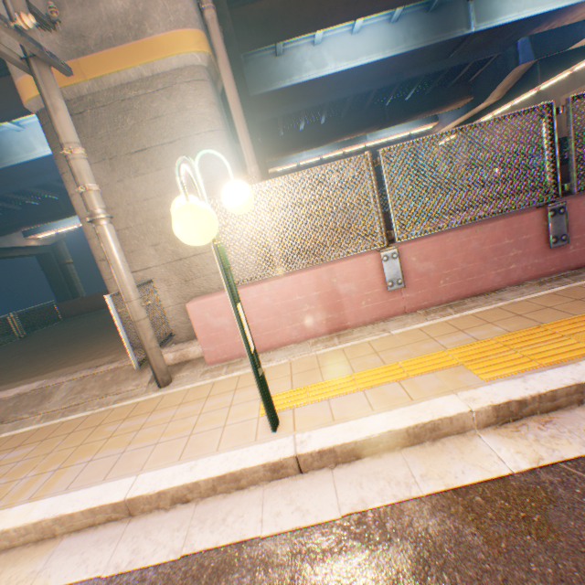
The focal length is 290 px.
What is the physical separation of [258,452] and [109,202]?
16.6 ft

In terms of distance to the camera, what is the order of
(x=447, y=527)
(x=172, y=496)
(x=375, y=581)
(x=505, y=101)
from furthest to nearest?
(x=505, y=101) > (x=172, y=496) > (x=447, y=527) > (x=375, y=581)

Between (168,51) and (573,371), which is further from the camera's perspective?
(168,51)

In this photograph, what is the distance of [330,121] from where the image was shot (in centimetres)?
2400

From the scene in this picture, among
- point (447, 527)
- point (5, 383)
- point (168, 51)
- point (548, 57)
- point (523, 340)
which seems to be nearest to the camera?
point (447, 527)

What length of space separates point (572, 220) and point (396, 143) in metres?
47.1

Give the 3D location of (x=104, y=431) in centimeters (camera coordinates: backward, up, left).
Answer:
(-335, -160, 215)

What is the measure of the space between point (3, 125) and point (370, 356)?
59.5ft

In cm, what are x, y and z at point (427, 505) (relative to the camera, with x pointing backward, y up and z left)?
(-183, -133, -84)

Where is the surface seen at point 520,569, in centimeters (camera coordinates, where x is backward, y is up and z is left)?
(-142, -135, -111)

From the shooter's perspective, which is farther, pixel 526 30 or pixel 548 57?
pixel 548 57

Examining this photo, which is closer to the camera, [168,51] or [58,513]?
[58,513]

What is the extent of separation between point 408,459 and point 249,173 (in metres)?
5.21

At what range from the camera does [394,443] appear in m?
2.25

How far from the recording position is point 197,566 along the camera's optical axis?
1.84 m

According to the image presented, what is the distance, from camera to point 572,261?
13.7 ft

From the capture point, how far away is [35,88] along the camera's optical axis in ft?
15.7

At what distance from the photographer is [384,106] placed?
23.9 m

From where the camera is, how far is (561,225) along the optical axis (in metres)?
3.97

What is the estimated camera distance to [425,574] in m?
1.50

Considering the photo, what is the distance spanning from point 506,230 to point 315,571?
4.44 metres

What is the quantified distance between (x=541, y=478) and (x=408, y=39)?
56.9ft

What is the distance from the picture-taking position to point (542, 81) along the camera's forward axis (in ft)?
63.8
